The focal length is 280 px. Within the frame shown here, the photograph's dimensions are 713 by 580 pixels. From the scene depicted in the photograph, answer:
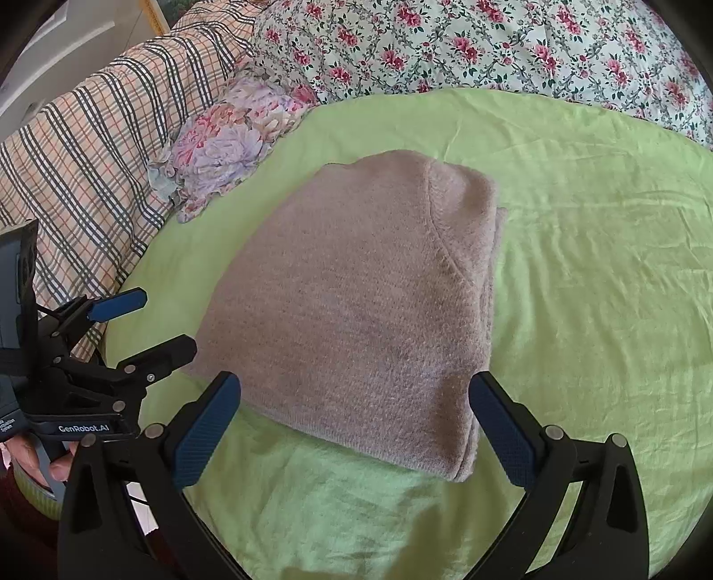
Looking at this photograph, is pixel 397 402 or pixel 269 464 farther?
pixel 269 464

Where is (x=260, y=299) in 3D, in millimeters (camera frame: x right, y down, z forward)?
(-68, 3, 196)

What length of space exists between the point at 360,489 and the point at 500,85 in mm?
590

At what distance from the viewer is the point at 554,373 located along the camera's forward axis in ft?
0.475

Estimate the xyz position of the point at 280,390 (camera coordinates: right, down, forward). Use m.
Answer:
(-0.046, 0.060, 0.164)

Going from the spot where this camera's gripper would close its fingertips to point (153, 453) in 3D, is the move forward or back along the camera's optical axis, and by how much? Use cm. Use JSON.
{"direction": "back", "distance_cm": 7.7}

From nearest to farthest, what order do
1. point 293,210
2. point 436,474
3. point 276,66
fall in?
point 436,474 → point 293,210 → point 276,66

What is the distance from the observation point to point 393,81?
1.412 ft

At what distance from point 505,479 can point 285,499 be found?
0.146m

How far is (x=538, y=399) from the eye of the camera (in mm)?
140

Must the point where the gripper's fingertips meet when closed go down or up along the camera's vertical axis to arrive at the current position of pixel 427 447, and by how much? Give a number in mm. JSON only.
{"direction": "down", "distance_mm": 44}

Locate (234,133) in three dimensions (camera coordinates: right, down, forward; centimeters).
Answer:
(-28.1, -38.4, 52.7)

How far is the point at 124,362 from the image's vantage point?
0.360 ft

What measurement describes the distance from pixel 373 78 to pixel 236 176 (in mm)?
374

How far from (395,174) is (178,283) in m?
0.347

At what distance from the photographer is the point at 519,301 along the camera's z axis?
194mm

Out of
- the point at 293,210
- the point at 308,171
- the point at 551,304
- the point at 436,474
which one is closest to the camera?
the point at 436,474

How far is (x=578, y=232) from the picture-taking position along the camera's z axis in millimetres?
207

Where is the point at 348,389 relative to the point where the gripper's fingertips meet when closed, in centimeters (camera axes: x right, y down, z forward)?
(-0.4, 1.8, 2.4)

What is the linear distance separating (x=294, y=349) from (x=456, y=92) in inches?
19.73

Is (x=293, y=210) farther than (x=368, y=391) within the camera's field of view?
Yes

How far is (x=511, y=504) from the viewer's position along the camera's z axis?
105mm

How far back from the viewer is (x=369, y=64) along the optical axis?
0.413 m

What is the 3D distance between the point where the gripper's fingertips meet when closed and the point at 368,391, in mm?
29

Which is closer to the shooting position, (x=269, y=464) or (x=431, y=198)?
(x=269, y=464)

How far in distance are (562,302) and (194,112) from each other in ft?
2.764

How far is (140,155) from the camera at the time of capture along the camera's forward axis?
43.9 cm
